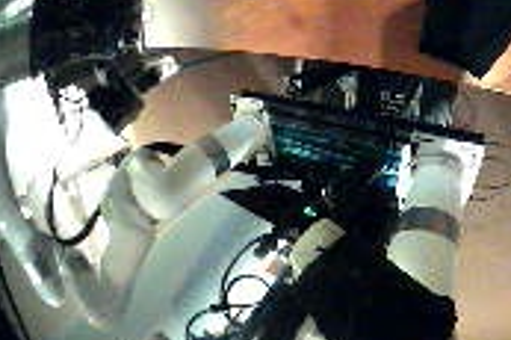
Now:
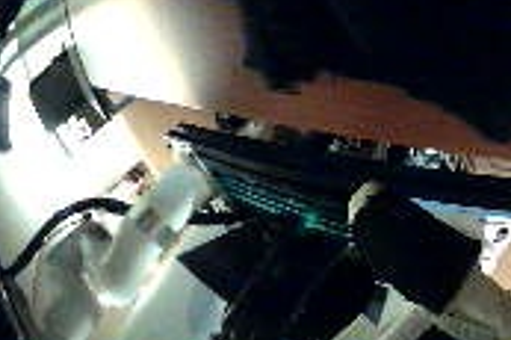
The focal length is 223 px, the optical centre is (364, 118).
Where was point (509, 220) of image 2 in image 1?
[479, 149]
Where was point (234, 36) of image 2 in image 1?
[380, 32]
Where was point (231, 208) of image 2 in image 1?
[273, 161]
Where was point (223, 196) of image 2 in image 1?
[270, 150]
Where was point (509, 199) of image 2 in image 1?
[479, 140]
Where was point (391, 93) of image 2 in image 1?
[435, 59]
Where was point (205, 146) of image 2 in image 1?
[275, 103]
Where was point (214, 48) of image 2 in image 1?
[366, 34]
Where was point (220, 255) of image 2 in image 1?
[257, 198]
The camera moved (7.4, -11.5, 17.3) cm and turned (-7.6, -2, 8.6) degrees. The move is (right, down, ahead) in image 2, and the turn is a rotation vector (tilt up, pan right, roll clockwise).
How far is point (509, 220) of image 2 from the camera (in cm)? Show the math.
In image 1: (479, 149)
Lens distortion: too large to triangulate
Estimated depth ≈ 16.7 cm
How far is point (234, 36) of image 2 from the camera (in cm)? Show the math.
In image 1: (380, 32)
Lens distortion: too large to triangulate
Estimated depth ≈ 9.6 cm
